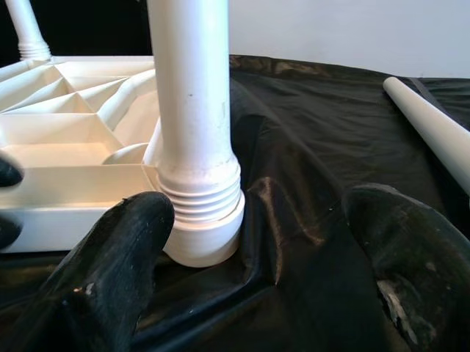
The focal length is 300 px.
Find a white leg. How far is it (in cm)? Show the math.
Pixel: (198, 163)
Endpoints: (162, 134), (229, 128)
Apparent span = sqrt((229 - 162)^2 + (134 - 128)^2) = 67 px
Actual span: about 3.3 cm
Distance from the camera = focal length * actual span / apparent span = 300 * 3.3 / 67 = 14.8 cm
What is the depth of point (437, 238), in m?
0.064
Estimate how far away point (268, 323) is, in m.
0.142
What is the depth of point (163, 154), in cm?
15.4
